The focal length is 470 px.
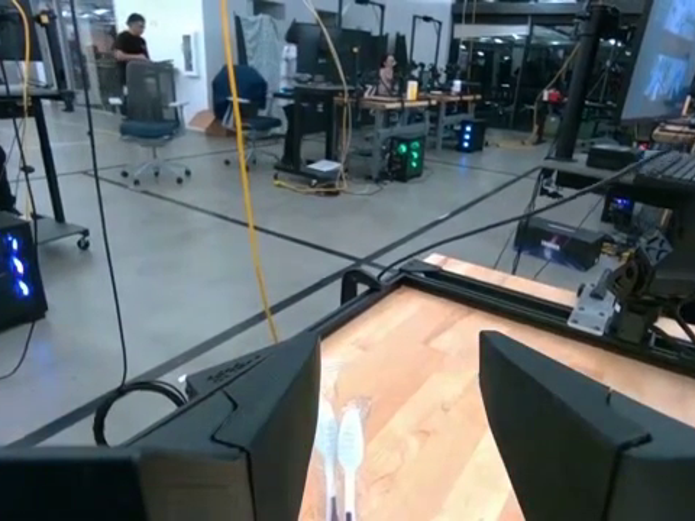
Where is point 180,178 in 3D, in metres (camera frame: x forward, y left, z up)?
(4.697, 1.667, 0.816)

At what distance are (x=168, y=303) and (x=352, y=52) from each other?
3381mm

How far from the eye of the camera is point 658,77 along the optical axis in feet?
3.941

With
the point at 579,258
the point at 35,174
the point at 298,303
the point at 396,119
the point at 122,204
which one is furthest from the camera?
the point at 396,119

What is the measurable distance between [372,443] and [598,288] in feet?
1.744

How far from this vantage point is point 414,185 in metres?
4.969

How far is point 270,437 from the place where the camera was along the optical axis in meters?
0.066

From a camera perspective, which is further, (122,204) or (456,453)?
(122,204)

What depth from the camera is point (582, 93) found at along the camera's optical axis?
122.0 cm

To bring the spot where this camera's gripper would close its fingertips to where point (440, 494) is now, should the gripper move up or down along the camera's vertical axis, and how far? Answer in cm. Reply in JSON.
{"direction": "down", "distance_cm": 19.9}

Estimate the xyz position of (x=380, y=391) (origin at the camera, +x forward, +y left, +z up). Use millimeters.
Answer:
(568, -40, -159)

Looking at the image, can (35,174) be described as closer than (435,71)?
Yes

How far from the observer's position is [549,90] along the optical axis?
5.593 meters

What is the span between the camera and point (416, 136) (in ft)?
16.733

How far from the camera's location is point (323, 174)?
4.588 m

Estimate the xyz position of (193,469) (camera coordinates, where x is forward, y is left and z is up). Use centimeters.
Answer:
(4.4, 1.4, -2.0)

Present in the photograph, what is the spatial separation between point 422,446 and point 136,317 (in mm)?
2163

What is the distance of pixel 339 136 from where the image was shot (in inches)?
193.90

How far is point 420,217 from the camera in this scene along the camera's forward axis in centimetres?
400.1

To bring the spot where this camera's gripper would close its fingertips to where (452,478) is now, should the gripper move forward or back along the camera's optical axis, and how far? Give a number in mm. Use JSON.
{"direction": "forward", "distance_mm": 342}

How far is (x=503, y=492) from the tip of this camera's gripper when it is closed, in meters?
0.409

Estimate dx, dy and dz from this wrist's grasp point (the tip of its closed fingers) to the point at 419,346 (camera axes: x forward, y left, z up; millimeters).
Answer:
(556, -91, -102)

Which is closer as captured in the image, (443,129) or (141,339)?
(141,339)

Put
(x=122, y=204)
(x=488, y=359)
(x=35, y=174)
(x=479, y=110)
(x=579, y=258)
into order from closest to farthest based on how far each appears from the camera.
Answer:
(x=488, y=359), (x=579, y=258), (x=35, y=174), (x=122, y=204), (x=479, y=110)

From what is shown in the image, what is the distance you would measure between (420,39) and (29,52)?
4.315 metres

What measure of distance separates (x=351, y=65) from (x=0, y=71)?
309.9 cm

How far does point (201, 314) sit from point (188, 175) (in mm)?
2907
